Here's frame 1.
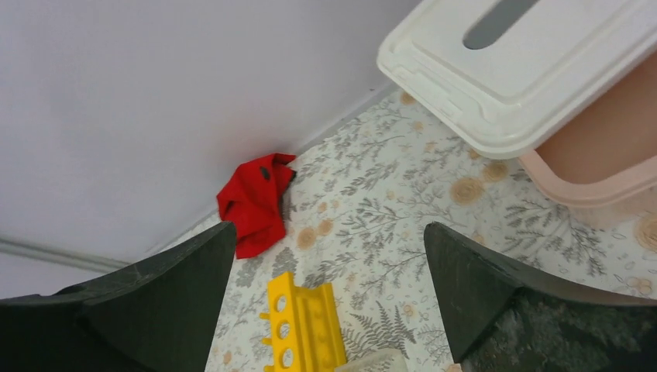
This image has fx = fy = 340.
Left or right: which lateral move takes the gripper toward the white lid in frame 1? right
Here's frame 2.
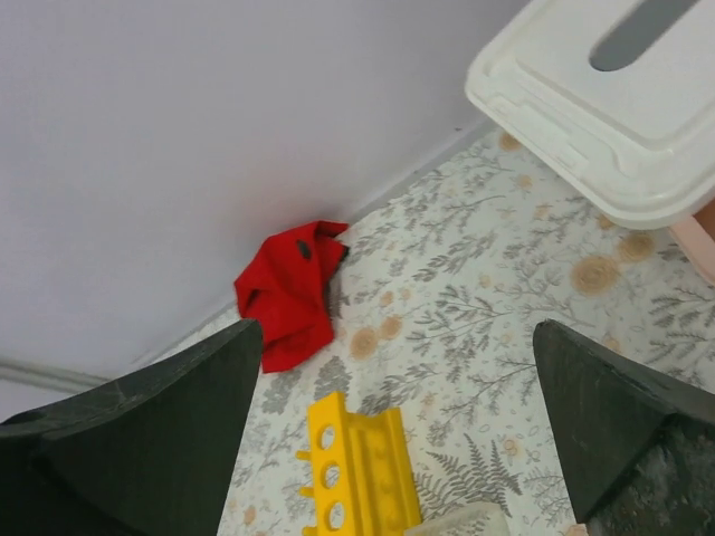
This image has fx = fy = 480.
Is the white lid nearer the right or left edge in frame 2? right
